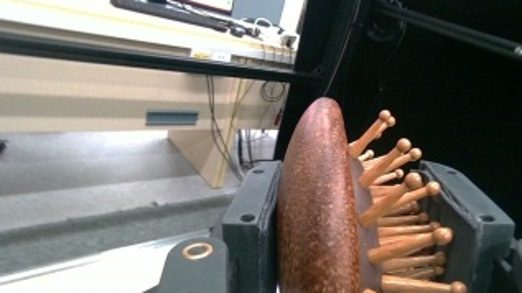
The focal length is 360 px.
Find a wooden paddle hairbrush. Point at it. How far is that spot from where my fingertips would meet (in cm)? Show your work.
Where the fingertips would meet: pixel (348, 190), depth ≈ 11.2 cm
Wooden paddle hairbrush: pixel (335, 272), depth ≈ 6.6 cm
Forward = object depth - fingertip depth = 6.6 - 11.2 = -4.6 cm
Right of the fingertips ≈ -0.7 cm
Down from the fingertips ≈ 1.2 cm
Straight-line distance = √(forward² + right² + down²) = √((-4.6)² + (-0.7)² + 1.2²) = 4.8 cm
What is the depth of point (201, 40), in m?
1.32
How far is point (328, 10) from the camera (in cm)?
131.7
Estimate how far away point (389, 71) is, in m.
1.46
